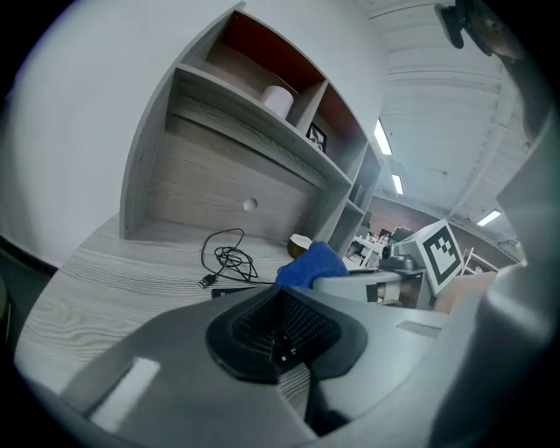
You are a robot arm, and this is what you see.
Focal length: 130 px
In this image, point 397,220 is behind point 188,144 by roughly 340.5 cm.
The distance from the camera to point 328,223 is 53.6 cm.
distance from point 328,223 to point 178,279 is roughly 52.5 cm
Point 373,280 has a depth from the camera of 11.6 cm.
The camera depth at point 178,279 is 17.3 cm.
Comparing point 365,224 and point 241,149, the more distant object is point 365,224.
